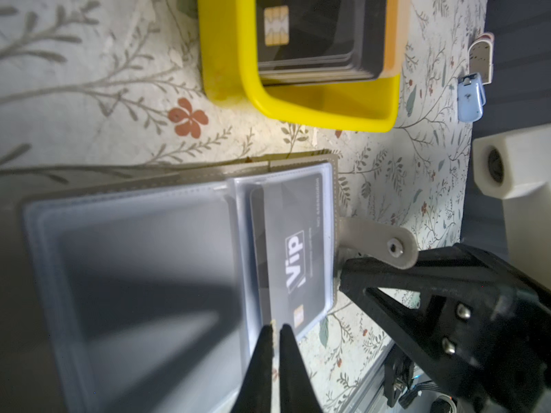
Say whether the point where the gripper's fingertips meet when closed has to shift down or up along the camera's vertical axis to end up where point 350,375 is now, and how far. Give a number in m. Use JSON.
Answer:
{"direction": "down", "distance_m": 0.095}

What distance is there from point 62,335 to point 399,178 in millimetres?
259

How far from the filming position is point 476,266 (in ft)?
0.463

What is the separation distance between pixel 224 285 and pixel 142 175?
0.163 feet

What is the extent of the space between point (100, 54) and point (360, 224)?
144 millimetres

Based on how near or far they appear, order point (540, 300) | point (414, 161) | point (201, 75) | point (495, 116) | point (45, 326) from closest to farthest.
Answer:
point (45, 326), point (201, 75), point (540, 300), point (414, 161), point (495, 116)

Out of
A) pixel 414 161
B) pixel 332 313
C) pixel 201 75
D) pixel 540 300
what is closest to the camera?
pixel 201 75

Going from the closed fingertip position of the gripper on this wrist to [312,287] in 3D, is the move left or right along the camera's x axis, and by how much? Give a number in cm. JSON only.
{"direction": "right", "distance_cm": 2.4}

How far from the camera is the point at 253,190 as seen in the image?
10.3cm

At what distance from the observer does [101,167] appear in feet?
0.239

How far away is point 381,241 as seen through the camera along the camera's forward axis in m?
0.136

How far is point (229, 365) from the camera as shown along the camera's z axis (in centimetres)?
10.2

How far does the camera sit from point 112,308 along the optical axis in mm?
69

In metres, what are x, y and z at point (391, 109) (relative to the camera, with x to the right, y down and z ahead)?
(0.058, -0.045, 0.115)

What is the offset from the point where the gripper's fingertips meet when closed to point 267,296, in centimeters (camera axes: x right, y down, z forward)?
(-0.3, -0.9, 2.2)

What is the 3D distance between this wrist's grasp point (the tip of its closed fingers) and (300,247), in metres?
0.049

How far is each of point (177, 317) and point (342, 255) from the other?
0.129 meters

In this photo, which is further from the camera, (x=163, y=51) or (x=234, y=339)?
(x=234, y=339)

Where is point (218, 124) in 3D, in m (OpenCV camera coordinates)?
(-0.024, -0.032, 0.098)

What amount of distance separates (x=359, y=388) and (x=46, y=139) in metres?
0.292

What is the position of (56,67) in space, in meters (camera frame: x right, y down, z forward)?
(-0.060, -0.036, 0.064)

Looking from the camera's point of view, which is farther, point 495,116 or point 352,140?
point 495,116

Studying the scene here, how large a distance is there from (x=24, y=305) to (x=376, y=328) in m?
0.269

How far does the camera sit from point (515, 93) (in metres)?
0.429

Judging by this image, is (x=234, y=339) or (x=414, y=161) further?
(x=414, y=161)

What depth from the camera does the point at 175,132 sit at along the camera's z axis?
8.6 centimetres

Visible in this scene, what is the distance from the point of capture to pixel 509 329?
11.4 centimetres
